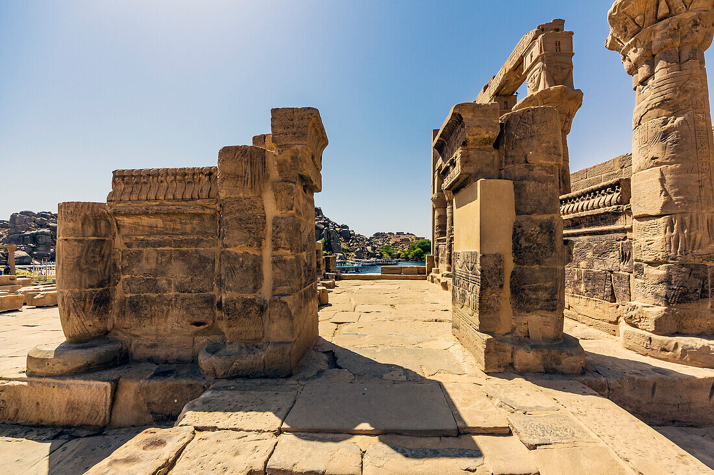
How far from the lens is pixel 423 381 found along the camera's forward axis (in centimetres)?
248

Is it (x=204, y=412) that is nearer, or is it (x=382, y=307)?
(x=204, y=412)

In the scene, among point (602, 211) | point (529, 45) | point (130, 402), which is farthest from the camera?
point (529, 45)

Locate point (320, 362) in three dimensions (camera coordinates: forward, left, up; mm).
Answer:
(2961, 382, -1322)

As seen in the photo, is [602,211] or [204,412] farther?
[602,211]

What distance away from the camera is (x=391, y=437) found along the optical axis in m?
1.76

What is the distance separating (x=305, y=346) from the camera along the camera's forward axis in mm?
3059

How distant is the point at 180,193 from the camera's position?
287cm

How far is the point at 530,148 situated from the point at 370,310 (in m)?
3.72

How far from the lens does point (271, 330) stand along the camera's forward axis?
2680mm

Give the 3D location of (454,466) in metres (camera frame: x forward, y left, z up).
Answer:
(1.52, -0.53, -1.25)

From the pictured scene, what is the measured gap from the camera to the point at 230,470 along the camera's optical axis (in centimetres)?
150

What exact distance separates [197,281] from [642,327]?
17.5 ft

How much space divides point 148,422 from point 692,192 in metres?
6.46

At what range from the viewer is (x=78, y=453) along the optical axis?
2.19m

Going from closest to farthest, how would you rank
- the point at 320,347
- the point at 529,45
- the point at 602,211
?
1. the point at 320,347
2. the point at 602,211
3. the point at 529,45

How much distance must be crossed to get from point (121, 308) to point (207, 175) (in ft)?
5.45

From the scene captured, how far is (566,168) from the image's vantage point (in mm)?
6992

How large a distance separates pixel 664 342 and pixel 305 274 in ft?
13.8

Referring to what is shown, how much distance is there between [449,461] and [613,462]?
886 millimetres

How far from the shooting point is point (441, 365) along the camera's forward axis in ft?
9.29

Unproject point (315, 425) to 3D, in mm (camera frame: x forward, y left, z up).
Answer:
(1840, 272, -1241)

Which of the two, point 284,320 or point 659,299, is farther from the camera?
point 659,299
